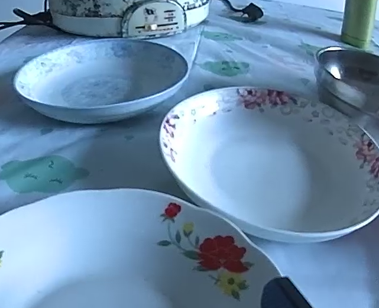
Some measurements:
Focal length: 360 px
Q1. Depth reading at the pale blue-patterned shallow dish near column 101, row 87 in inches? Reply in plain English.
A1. Roughly 14.6 inches from the viewpoint.

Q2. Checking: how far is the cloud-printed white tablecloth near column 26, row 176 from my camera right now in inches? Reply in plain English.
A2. Estimated at 9.9 inches.

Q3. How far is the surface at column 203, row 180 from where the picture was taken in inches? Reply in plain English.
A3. 10.0 inches or so.

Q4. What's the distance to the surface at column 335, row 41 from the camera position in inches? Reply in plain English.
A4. It's roughly 23.1 inches from the lens.

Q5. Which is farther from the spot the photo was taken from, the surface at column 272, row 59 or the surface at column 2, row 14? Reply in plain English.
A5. The farther one is the surface at column 2, row 14.

